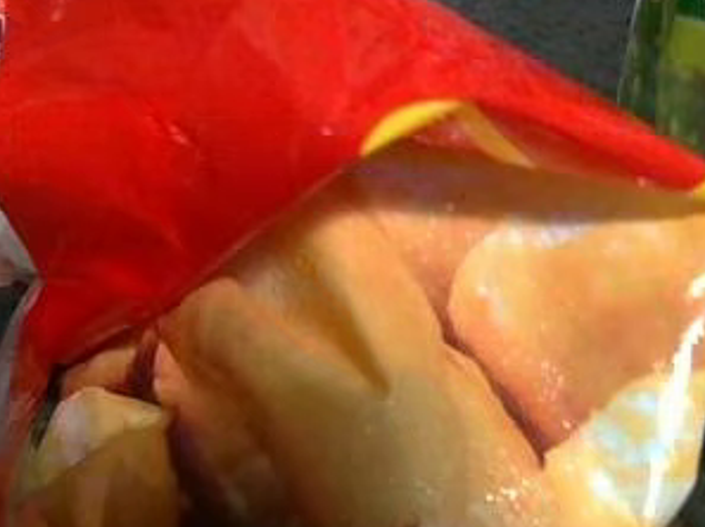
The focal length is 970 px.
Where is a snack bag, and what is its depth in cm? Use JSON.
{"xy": [340, 456], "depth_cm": 6.1}
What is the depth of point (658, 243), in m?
0.066
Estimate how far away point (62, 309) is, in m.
0.069
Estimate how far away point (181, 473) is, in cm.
6.4
